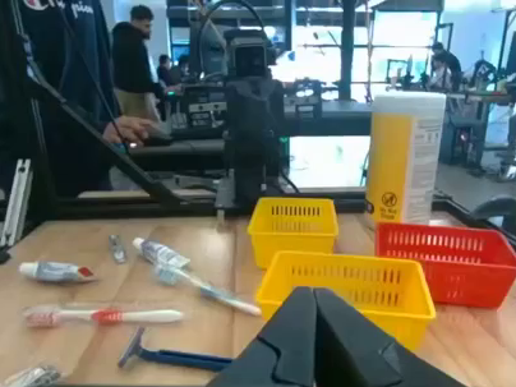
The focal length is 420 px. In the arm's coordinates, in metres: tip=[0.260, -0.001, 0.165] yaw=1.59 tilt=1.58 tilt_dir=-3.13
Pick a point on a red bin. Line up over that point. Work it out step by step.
Red bin: at (479, 286)
Where the gripper would land: below the image
Offset right in the image ≈ 0.204 m
Offset up in the image ≈ 0.295 m
Image right, in the arm's axes = (cos(yaw), sin(yaw)) = (cos(1.59), sin(1.59)) = (-0.019, 1.000)
Image up, in the arm's axes = (-sin(yaw), cos(yaw)) = (-1.000, -0.019)
Move = offset right × image right + offset up × image up = 0.204 × (-0.019, 1.000) + 0.295 × (-1.000, -0.019) = (-0.299, 0.198) m
Goal = tip + move = (0.260, -0.001) + (-0.299, 0.198) = (-0.039, 0.197) m
Length of the move = √((-0.299)² + 0.198²) = 0.359 m
Lined up before the move (within 0.02 m)? 0.359 ≥ 0.02, so no
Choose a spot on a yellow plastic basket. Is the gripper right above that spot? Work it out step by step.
Yellow plastic basket: at (379, 285)
Where the gripper would land: below the image
Offset right in the image ≈ 0.096 m
Offset up in the image ≈ 0.290 m
Image right, in the arm's axes = (cos(yaw), sin(yaw)) = (cos(1.59), sin(1.59)) = (-0.019, 1.000)
Image up, in the arm's axes = (-sin(yaw), cos(yaw)) = (-1.000, -0.019)
Move = offset right × image right + offset up × image up = 0.096 × (-0.019, 1.000) + 0.290 × (-1.000, -0.019) = (-0.292, 0.090) m
Goal = tip + move = (0.260, -0.001) + (-0.292, 0.090) = (-0.032, 0.089) m
Length of the move = √((-0.292)² + 0.090²) = 0.306 m
Lined up (within 0.02 m)? 0.306 ≥ 0.02, so no
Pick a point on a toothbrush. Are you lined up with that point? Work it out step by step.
Toothbrush: at (45, 314)
Where the gripper would land: below the image
Offset right in the image ≈ -0.250 m
Offset up in the image ≈ 0.276 m
Image right, in the arm's axes = (cos(yaw), sin(yaw)) = (cos(1.59), sin(1.59)) = (-0.019, 1.000)
Image up, in the arm's axes = (-sin(yaw), cos(yaw)) = (-1.000, -0.019)
Move = offset right × image right + offset up × image up = -0.250 × (-0.019, 1.000) + 0.276 × (-1.000, -0.019) = (-0.271, -0.255) m
Goal = tip + move = (0.260, -0.001) + (-0.271, -0.255) = (-0.011, -0.256) m
Length of the move = √((-0.271)² + (-0.255)²) = 0.372 m
Lined up (within 0.02 m)? 0.372 ≥ 0.02, so no
